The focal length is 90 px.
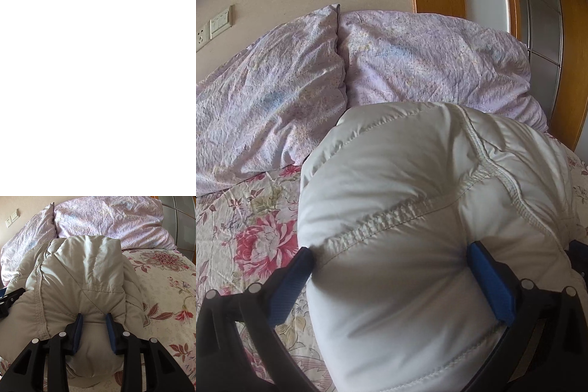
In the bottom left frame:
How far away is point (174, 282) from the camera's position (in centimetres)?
17.5

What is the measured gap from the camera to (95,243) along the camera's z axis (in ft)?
0.437

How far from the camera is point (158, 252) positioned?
28.9cm

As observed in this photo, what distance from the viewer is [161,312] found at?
0.136m

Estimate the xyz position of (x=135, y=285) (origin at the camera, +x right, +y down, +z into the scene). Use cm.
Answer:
(5.7, -1.2, 13.5)

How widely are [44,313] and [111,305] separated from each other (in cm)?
8.7

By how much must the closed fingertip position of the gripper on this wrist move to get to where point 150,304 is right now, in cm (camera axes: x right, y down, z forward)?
(10.2, -1.6, 2.4)

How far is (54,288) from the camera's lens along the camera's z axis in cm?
11.5

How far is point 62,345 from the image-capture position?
66mm

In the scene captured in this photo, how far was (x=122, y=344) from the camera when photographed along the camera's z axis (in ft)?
0.230

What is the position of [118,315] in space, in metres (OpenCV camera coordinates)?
(0.025, 0.027, 0.110)

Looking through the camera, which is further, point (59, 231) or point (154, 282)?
point (59, 231)

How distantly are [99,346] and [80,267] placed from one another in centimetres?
10.4

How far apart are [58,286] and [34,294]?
0.041 meters

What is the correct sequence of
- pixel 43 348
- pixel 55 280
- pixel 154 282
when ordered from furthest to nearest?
pixel 154 282
pixel 55 280
pixel 43 348

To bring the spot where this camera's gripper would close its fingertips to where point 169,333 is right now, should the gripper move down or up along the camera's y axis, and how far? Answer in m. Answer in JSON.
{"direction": "down", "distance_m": 0.026}

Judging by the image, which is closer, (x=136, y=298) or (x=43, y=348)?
(x=43, y=348)

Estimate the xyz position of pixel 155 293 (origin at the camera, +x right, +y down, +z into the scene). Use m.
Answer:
(0.120, -0.001, 0.167)

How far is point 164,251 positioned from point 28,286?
0.472 metres

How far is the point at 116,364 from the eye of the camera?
0.257ft

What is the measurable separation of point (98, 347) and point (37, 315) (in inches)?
3.40

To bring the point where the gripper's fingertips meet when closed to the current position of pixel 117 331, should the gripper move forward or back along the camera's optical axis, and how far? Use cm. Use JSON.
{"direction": "back", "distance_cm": 4.4}

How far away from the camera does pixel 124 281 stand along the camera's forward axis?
134 mm

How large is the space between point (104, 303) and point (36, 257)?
0.176 m

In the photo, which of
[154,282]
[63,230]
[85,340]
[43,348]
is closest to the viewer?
[43,348]

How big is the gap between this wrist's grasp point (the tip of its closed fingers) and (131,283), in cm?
7.6

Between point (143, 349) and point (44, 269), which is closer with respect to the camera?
point (143, 349)
